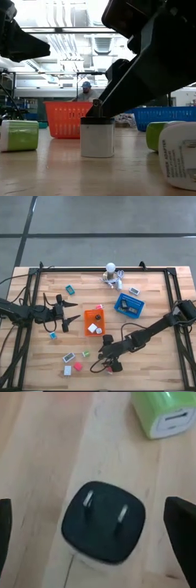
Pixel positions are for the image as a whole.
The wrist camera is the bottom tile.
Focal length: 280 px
- How much jaw opening does the small charger located at [105, 522] require in m? Reply in plain English.
- From the image, the width of the small charger located at [105, 522] is estimated at 0.030 m.
- Please report the distance between the lens and the green charger located at [164, 396]. (in m) Reply in plain English.
- The camera sees the green charger located at [164, 396] at a depth of 0.143 m.
- Range to the small charger located at [105, 522] in m? Reply in plain English.
- Looking through the camera, the small charger located at [105, 522] is about 0.105 m away.
